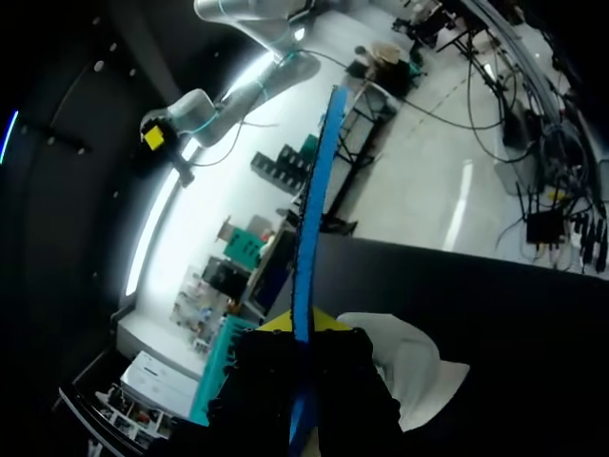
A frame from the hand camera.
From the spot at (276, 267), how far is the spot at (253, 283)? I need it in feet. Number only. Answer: 1.4
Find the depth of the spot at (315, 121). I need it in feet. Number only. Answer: 10.0
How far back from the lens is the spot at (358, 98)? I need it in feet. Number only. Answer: 9.1
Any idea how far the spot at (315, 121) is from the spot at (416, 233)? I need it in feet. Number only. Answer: 8.7
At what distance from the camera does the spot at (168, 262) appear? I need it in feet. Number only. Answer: 9.1
